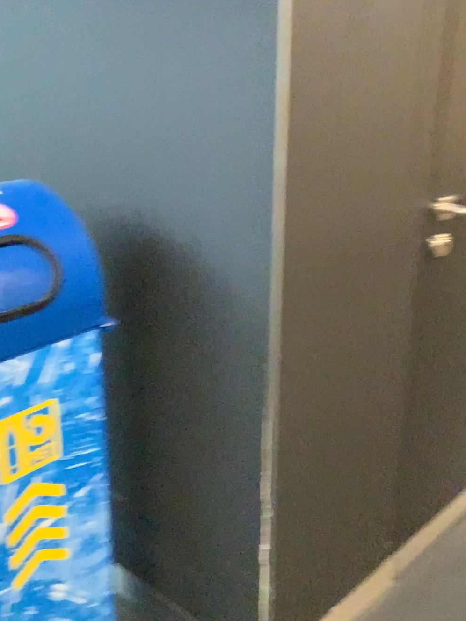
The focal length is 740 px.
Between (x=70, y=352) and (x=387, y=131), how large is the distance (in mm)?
732

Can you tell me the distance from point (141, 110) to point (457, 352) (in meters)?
1.02

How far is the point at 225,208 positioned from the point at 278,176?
0.15 meters

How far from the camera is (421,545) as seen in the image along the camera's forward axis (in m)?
2.07

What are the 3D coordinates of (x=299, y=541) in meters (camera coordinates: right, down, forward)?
(0.14, 0.49, 1.56)

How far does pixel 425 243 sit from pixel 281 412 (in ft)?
1.78

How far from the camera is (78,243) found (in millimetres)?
1380

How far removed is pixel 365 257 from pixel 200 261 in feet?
1.09

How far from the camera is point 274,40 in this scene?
118cm

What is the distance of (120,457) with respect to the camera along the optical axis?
179cm

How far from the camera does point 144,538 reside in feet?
5.91

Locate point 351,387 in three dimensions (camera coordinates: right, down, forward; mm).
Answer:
(252, 164, 1564)

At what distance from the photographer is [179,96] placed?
4.45ft

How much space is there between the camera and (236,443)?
1.48 m

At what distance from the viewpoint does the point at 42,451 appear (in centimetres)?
139

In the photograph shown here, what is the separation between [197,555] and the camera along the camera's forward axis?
167 centimetres

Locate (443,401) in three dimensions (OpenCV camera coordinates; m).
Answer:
(0.55, 0.24, 1.93)

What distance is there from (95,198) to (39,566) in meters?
0.76
